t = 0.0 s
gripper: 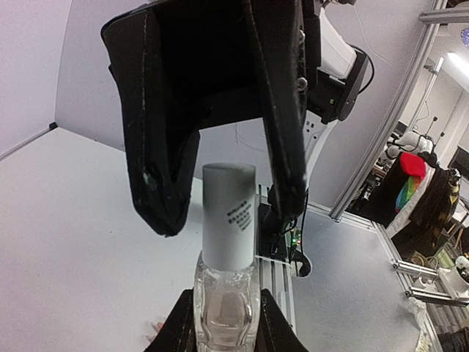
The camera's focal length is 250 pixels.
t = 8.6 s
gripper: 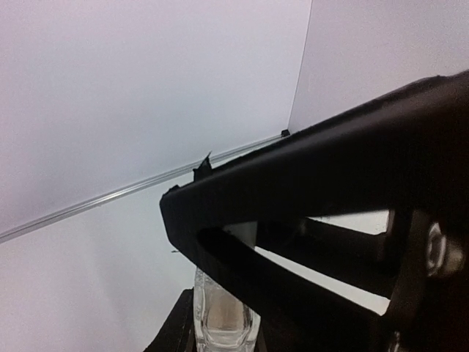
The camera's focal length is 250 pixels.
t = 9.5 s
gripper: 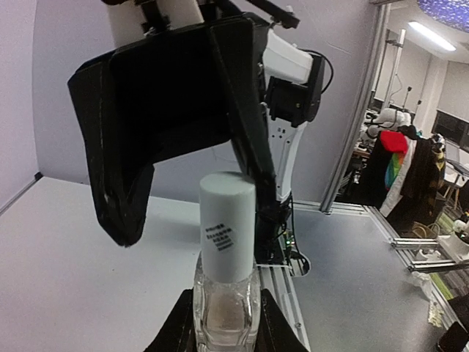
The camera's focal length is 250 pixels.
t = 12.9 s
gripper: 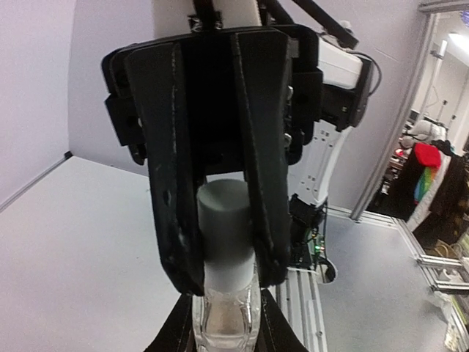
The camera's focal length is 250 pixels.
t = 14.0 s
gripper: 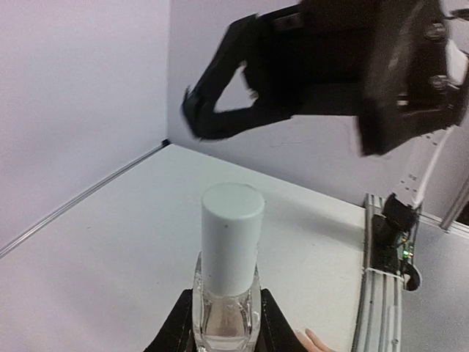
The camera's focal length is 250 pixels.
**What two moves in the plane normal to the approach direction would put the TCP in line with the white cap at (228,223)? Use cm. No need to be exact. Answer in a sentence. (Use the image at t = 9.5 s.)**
Translate 0 centimetres to the left and 5 centimetres up.

